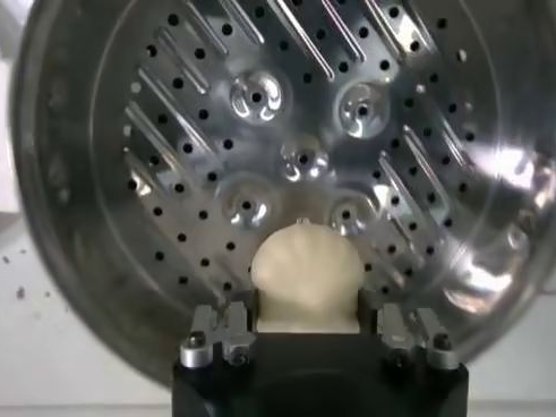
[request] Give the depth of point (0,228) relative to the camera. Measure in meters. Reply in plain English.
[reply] The distance from the camera to point (0,228) is 0.408 meters.
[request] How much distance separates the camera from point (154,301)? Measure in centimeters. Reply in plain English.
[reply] Measured from the camera, point (154,301) is 25.1 centimeters away.
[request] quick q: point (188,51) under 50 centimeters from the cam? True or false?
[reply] True
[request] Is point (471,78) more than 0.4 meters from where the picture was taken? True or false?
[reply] False
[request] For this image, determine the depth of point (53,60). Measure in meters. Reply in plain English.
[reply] In camera coordinates, point (53,60) has a depth of 0.189 meters.
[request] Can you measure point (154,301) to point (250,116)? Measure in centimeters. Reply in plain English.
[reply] The actual distance between point (154,301) and point (250,116) is close to 14.0 centimeters.
